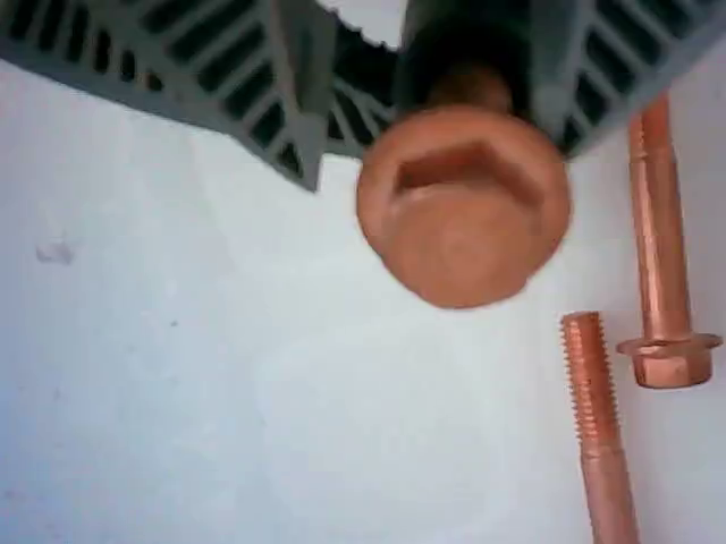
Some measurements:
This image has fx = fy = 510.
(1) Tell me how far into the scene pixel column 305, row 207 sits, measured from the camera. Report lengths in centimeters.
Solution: Approximately 25.3 centimeters.
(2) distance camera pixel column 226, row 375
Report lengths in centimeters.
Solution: Roughly 23.3 centimeters.
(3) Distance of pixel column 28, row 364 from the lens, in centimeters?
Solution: That's 22.4 centimeters.
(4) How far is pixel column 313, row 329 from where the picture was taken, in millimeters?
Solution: About 241 millimeters.
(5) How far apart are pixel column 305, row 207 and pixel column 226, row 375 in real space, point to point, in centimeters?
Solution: Around 8.8 centimeters, point to point.
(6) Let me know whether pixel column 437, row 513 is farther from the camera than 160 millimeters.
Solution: Yes.
